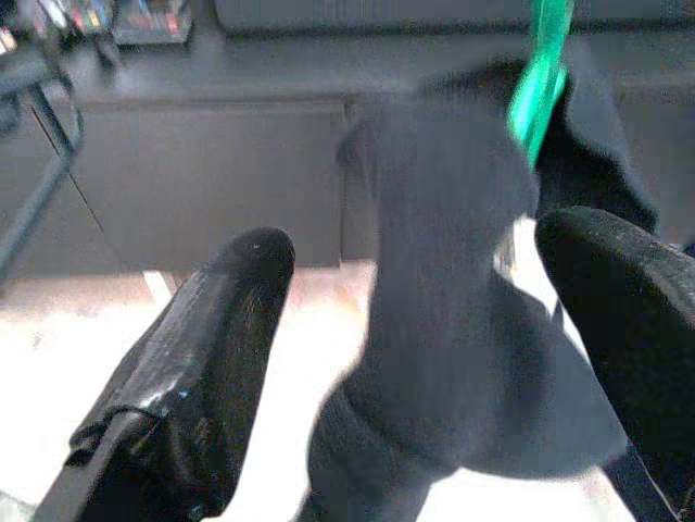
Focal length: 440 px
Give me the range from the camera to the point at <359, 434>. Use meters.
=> roughly 0.112 meters
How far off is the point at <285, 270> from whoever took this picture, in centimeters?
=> roughly 9.1 centimeters
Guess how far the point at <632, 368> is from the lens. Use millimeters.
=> roughly 73 millimeters
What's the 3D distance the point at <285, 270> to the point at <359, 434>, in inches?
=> roughly 2.0 inches
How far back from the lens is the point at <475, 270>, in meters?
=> roughly 0.104 meters
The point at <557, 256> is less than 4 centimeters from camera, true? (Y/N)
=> N
